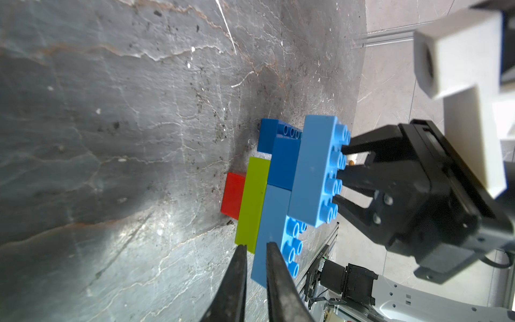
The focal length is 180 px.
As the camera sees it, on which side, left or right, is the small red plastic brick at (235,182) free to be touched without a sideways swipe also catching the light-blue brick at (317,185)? Left
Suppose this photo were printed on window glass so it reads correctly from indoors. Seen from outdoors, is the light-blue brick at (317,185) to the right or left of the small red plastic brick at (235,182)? Left
